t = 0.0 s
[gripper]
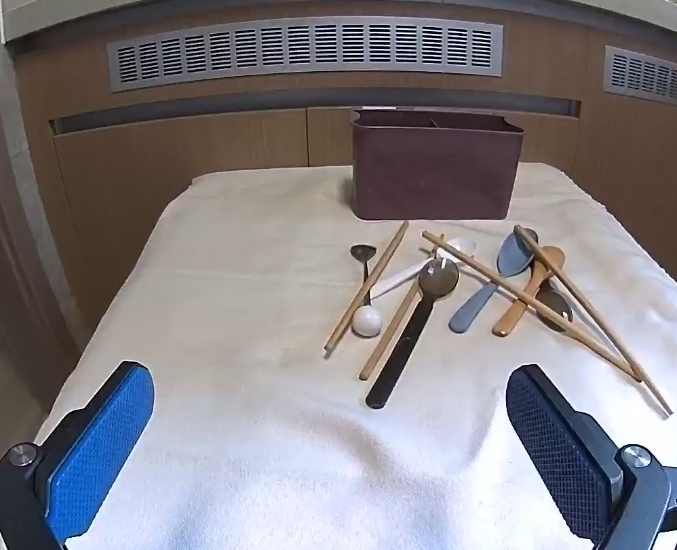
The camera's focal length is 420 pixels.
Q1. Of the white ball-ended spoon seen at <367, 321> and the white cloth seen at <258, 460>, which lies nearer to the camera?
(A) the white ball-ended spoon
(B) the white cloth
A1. (B) the white cloth

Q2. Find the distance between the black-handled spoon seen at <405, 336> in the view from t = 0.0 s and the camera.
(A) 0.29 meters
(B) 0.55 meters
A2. (A) 0.29 meters

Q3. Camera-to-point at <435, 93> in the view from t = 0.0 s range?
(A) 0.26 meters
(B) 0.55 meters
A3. (B) 0.55 meters

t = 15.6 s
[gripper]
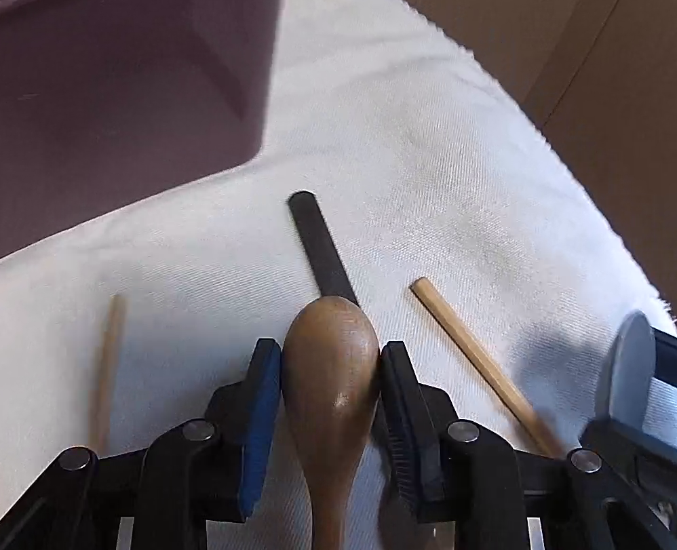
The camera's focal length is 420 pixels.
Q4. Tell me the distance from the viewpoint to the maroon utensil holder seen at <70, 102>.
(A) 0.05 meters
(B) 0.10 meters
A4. (B) 0.10 meters

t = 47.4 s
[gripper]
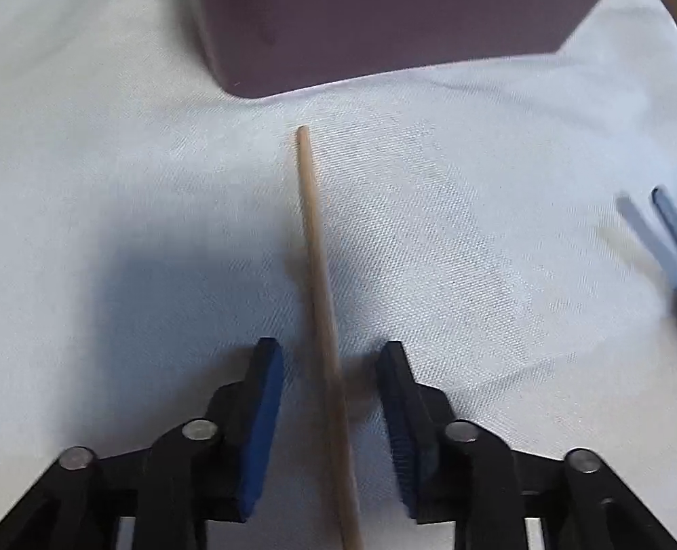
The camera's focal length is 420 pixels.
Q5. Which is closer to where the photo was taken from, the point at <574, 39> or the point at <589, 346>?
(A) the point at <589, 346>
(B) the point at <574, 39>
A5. (A) the point at <589, 346>

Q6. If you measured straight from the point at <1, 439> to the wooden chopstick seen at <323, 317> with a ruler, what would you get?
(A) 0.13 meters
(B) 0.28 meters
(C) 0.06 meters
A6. (A) 0.13 meters

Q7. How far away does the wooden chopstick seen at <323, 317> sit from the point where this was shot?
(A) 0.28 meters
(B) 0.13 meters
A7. (B) 0.13 meters

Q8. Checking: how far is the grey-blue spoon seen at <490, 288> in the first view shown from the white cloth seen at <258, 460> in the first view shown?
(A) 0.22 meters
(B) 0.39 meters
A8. (A) 0.22 meters

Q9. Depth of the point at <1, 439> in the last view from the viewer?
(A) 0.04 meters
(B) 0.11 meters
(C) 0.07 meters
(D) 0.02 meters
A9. (B) 0.11 meters

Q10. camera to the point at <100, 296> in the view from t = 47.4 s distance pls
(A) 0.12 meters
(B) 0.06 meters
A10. (A) 0.12 meters

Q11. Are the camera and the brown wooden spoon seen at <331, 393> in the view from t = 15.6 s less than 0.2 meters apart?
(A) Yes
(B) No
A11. (A) Yes

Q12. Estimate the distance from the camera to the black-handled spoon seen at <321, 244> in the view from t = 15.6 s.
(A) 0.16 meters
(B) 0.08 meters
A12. (A) 0.16 meters

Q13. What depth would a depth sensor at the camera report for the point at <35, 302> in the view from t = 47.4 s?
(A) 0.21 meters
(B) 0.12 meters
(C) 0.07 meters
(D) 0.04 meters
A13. (B) 0.12 meters

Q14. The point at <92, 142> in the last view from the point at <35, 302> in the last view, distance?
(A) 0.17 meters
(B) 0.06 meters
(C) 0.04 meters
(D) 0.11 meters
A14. (B) 0.06 meters

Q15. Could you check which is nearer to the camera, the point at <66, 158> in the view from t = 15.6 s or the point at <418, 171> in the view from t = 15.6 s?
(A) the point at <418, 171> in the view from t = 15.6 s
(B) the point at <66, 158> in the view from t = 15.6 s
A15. (B) the point at <66, 158> in the view from t = 15.6 s

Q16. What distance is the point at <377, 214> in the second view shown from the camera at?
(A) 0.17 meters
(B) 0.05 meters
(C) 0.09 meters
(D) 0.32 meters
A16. (A) 0.17 meters

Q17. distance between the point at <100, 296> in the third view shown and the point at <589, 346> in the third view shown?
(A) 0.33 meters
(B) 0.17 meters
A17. (B) 0.17 meters

